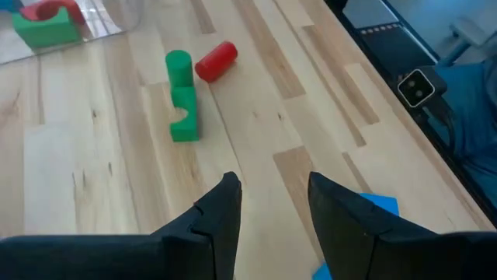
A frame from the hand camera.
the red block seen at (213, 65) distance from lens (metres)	0.336
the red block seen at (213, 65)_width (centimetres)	3.1
